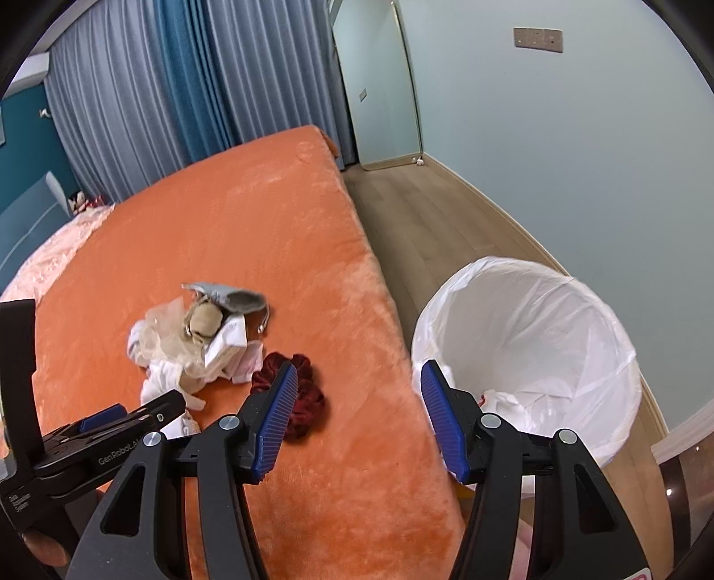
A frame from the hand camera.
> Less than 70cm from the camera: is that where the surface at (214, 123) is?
No.
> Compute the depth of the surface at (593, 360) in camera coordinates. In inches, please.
Looks like 9.5in.
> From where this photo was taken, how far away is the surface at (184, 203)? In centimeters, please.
Depth: 75.6cm.
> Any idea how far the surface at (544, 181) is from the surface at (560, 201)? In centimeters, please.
Close to 11.0cm.
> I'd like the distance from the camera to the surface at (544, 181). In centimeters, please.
That's 83.0cm.
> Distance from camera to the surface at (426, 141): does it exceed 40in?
Yes.
